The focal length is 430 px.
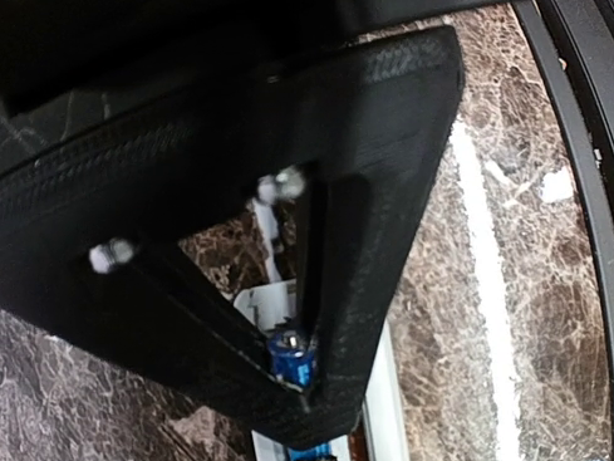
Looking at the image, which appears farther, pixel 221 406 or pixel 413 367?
pixel 413 367

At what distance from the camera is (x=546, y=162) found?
11.9cm

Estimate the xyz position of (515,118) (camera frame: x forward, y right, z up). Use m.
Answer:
(0.123, 0.066, 0.036)

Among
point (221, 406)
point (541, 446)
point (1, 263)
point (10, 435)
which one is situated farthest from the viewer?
point (10, 435)

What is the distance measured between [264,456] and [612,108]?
15.3 cm

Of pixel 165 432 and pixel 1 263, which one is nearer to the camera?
pixel 1 263

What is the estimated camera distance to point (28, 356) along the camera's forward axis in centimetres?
12.9

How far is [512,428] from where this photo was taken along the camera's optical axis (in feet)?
0.339

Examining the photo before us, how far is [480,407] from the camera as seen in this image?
10.6cm

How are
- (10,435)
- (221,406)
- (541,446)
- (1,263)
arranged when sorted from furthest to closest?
(10,435) → (541,446) → (221,406) → (1,263)

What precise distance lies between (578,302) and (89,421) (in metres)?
0.159

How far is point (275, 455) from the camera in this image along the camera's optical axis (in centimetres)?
9.3

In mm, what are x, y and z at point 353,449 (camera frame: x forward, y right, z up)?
(90, 11, -50)

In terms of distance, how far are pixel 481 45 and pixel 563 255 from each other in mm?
75

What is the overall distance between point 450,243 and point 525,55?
7.4 cm

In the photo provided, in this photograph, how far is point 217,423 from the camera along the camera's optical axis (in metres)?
0.116

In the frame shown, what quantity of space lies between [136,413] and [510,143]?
5.67 inches

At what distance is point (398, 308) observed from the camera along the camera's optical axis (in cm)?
11.6

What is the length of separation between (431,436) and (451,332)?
3.0cm

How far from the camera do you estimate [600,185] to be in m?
0.115

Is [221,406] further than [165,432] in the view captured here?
No

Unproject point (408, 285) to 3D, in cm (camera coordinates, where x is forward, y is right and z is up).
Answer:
(11.7, 2.8, -1.5)

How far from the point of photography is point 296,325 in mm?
87
